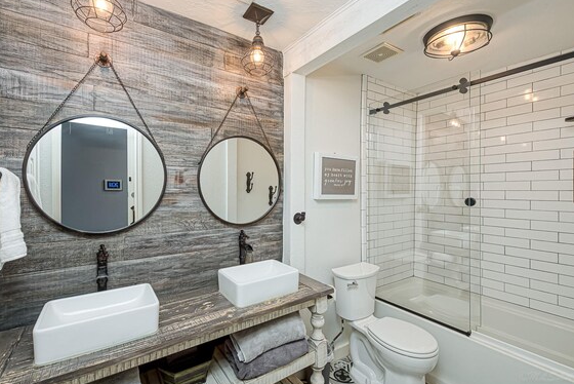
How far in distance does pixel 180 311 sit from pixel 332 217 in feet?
4.42

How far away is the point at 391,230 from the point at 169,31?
2.43 meters

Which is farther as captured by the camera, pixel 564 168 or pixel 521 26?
pixel 564 168

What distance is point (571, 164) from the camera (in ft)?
6.67

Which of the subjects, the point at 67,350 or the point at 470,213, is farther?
the point at 470,213

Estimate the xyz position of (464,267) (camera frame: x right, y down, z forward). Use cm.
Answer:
(156, 67, 227)

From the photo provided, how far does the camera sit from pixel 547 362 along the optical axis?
1.51 m

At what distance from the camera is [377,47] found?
1.81 meters

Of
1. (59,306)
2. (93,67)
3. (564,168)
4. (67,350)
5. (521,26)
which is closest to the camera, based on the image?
(67,350)

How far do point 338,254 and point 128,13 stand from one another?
2.14 m

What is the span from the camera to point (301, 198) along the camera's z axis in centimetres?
188

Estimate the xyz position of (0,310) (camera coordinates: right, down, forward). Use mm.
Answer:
(-1210, 499, 994)

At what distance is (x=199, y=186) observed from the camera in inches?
58.3

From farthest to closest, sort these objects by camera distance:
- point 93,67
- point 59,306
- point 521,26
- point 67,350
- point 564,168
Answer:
point 564,168
point 521,26
point 93,67
point 59,306
point 67,350

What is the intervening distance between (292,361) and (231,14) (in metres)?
1.95

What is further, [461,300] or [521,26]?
[461,300]

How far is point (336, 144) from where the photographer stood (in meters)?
2.14

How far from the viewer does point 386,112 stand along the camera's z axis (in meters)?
2.44

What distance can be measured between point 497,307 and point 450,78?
2.11 m

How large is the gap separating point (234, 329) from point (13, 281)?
0.97 m

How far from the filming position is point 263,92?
1762 millimetres

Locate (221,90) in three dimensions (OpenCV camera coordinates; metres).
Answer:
(-0.42, -0.65, 1.57)

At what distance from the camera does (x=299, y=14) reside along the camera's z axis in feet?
4.75
